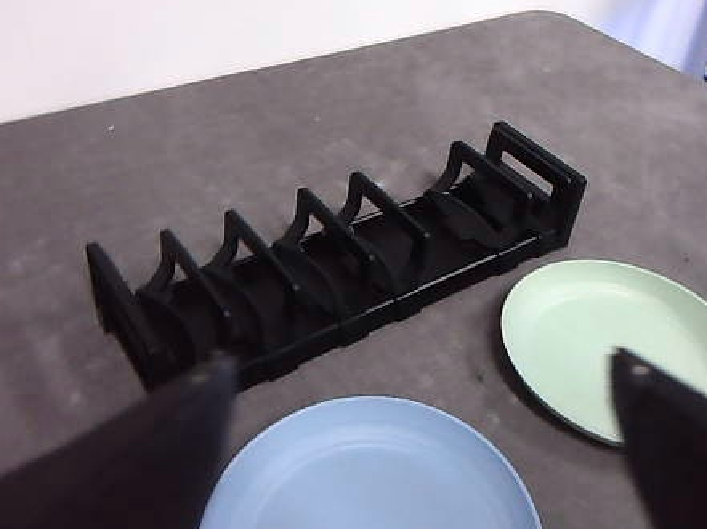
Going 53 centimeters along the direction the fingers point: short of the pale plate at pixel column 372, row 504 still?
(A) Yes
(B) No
B
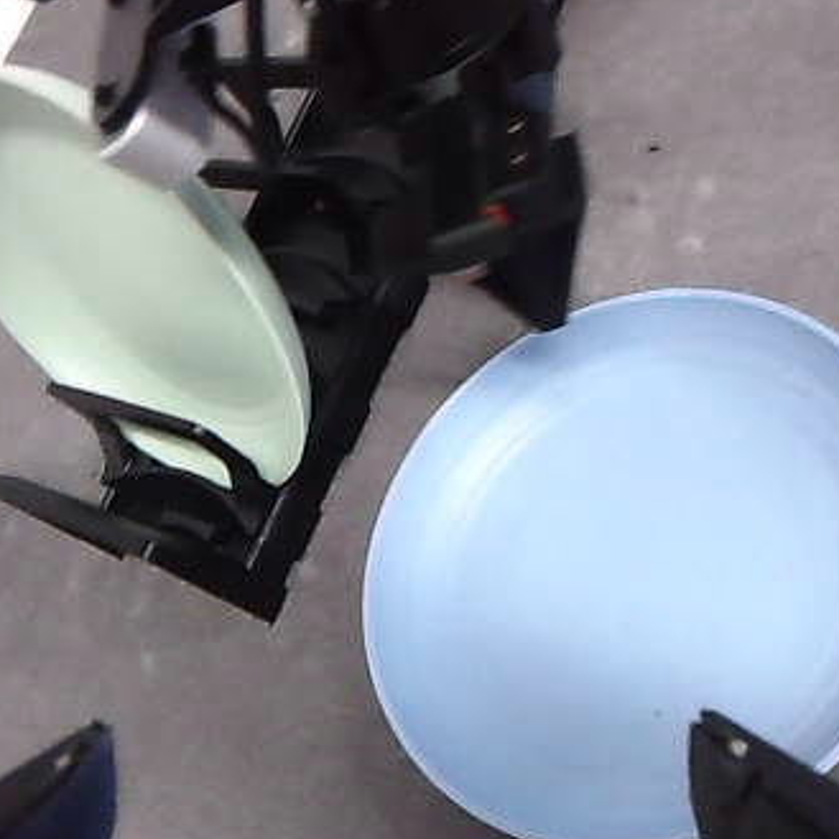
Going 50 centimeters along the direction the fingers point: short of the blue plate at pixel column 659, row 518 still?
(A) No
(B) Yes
A
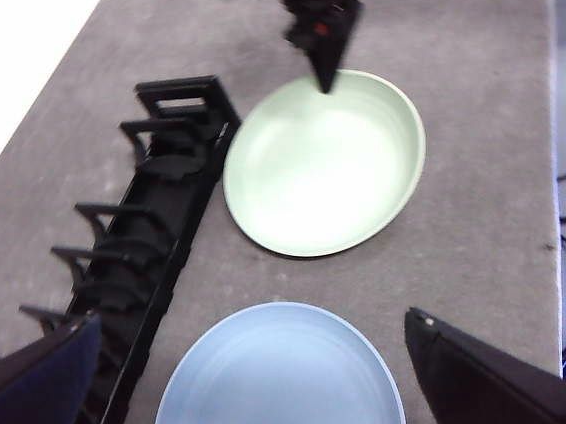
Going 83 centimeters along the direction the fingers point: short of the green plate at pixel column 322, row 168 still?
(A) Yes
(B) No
B
